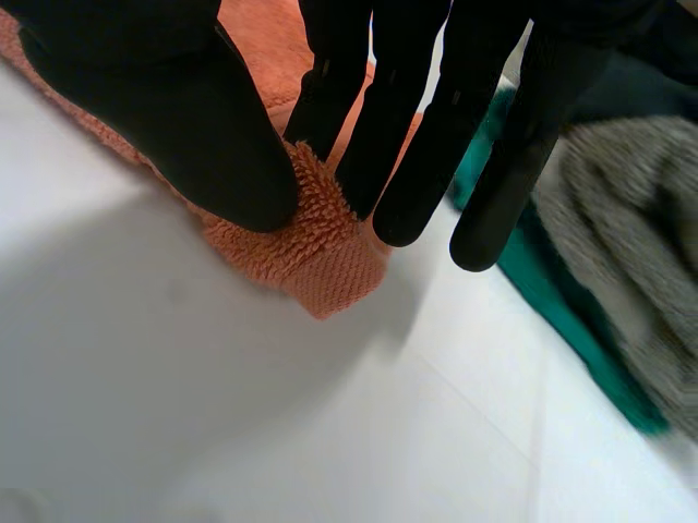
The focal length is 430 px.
Estimate the camera's range to pixel (274, 389).
12.1 centimeters
Estimate the camera's range to pixel (584, 445).
18.8 centimeters
Estimate the camera's range to pixel (263, 463).
10.9 centimeters
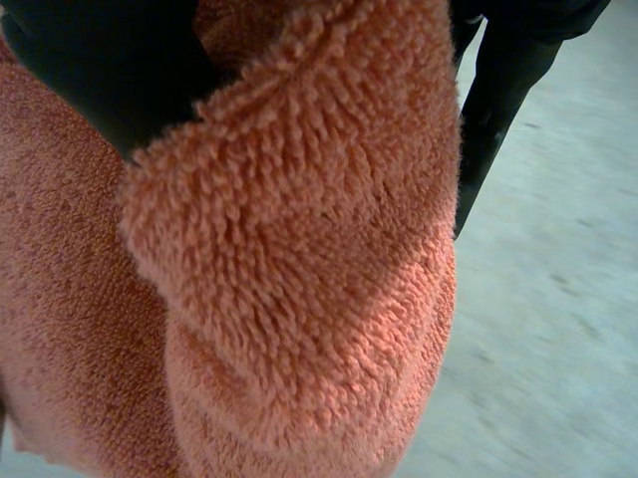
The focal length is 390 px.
Estimate the camera's range to pixel (468, 448).
44.8 centimeters
Estimate the camera's range to pixel (495, 375).
49.2 centimeters
Estimate the camera's range to pixel (590, 380).
50.5 centimeters
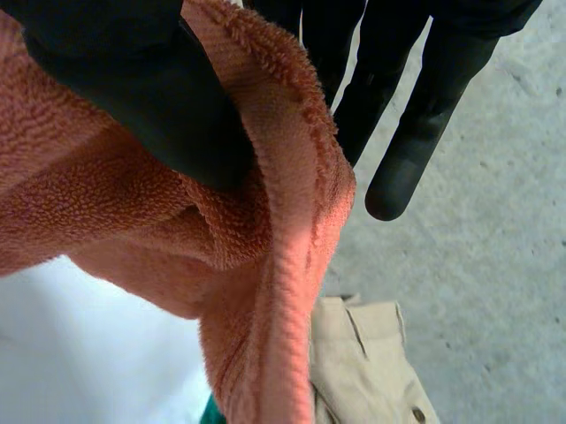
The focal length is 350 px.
Estimate the camera's range to pixel (500, 71).
57.2 centimeters
Estimate the camera's range to pixel (512, 156).
58.1 centimeters
Estimate the camera's range to pixel (126, 91).
6.5 centimeters
